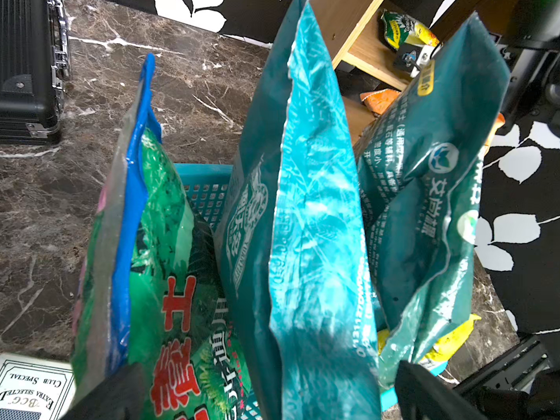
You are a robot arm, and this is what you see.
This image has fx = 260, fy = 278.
1. Alignment to the card box at (5, 409), two components please: lateral and vertical.
A: 209 mm right, 128 mm down
B: 209 mm left, 128 mm down
C: 209 mm right, 128 mm up
D: 209 mm left, 128 mm up
B
2. How far does the hand need to go straight ahead to be even with the card box at (5, 409)?
A: 63 mm
B: 15 mm
C: 31 mm
D: 7 mm
A
